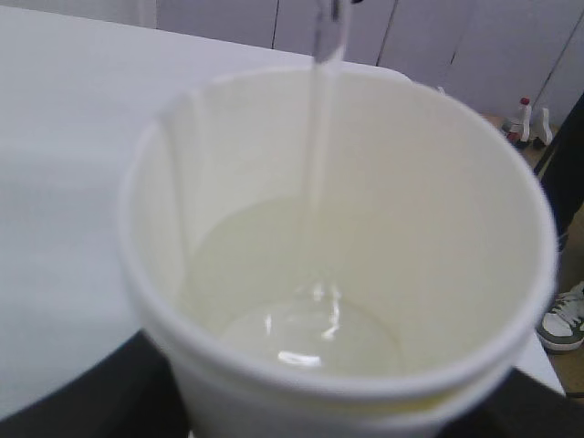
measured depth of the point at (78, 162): 26.0 cm
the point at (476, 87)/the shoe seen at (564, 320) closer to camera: The shoe seen at (564, 320)
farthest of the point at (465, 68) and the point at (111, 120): The point at (465, 68)
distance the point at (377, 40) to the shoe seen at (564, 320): 90.0 cm
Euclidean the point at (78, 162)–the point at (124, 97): 8.3 cm
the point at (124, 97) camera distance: 32.4 cm
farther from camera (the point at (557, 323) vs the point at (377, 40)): The point at (377, 40)
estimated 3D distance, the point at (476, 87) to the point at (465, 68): 9.5 cm
